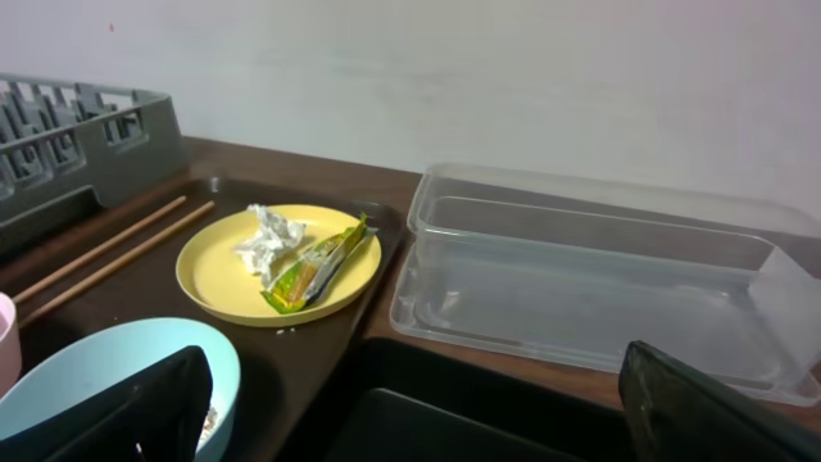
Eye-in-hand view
(1) If the gripper had to move its fingertip point to the white tissue, what x, y, z displacement in inches along the camera axes (x right, y up, z forward) would that be?
Solution: (-4.8, 1.2, 12.0)
